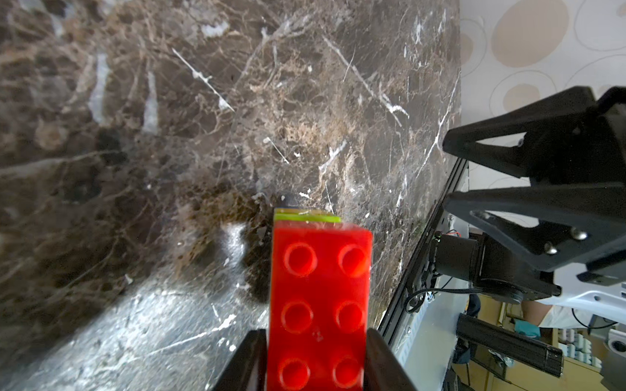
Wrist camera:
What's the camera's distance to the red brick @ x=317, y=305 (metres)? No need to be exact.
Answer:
About 0.08 metres.
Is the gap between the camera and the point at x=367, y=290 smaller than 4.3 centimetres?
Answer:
No
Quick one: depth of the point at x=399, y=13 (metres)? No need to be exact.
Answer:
It's about 0.27 metres away.
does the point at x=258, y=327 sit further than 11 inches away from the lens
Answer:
No
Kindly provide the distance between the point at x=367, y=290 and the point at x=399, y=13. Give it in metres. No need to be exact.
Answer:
That's roughly 0.29 metres.
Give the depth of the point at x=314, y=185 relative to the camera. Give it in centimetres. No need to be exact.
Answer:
About 19 centimetres.
